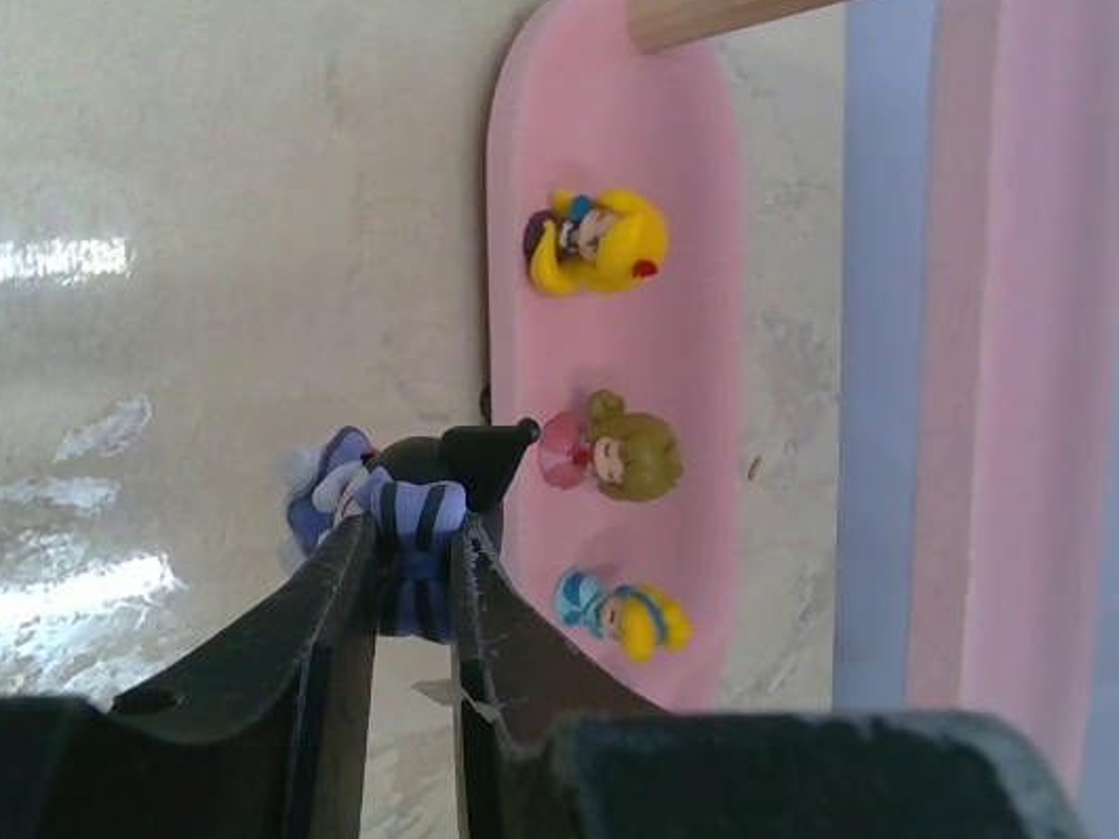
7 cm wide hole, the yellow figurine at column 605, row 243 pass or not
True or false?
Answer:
true
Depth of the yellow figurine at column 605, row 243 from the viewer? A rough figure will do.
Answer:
29 cm
